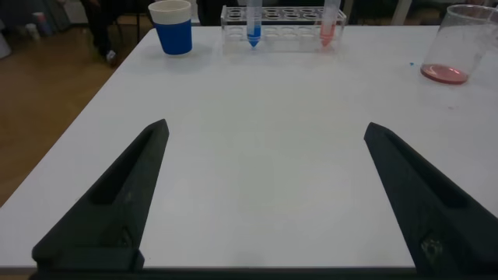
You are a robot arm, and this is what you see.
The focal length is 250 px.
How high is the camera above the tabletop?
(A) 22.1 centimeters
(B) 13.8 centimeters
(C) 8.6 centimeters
A
